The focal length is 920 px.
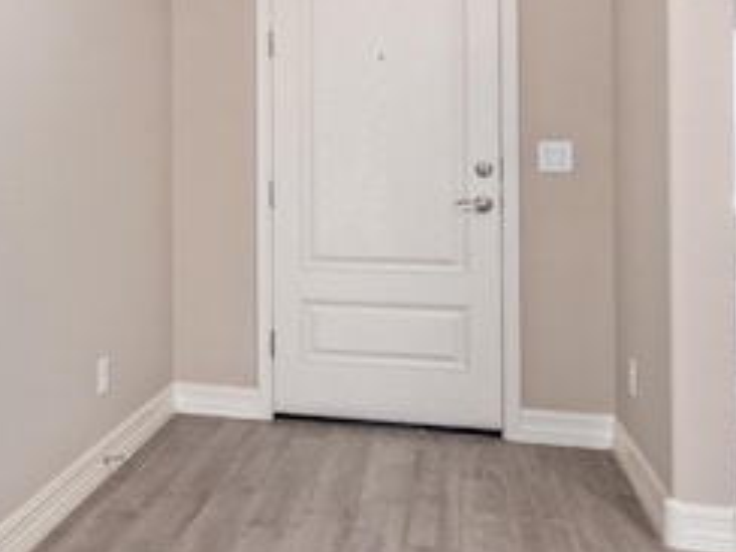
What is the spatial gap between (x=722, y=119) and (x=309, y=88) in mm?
1629

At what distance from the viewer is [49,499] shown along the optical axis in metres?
2.62

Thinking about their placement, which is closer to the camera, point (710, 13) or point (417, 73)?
point (710, 13)

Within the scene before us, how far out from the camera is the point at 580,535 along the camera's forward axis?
2886 mm

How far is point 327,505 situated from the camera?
2986 millimetres

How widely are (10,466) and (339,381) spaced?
1.71 m

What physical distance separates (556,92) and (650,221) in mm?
851

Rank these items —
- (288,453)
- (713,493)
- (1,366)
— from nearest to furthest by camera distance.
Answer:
(1,366) < (713,493) < (288,453)

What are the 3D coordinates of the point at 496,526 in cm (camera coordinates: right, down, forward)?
(34, 71, 290)

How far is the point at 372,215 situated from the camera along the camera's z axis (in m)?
3.81

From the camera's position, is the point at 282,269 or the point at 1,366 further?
the point at 282,269

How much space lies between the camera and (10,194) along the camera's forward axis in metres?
2.34

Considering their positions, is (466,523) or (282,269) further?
(282,269)

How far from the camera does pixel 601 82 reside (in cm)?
367

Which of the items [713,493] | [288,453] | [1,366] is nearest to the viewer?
[1,366]

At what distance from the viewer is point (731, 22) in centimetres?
269

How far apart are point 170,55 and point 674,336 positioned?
86.5 inches

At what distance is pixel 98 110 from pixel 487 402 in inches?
74.6

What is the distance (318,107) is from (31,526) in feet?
6.66

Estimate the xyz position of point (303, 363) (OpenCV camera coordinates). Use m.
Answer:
(-0.29, 0.35, 3.89)

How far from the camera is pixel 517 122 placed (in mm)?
3705

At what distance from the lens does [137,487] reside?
304 cm

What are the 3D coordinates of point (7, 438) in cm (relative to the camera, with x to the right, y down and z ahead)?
(-96, 44, 236)
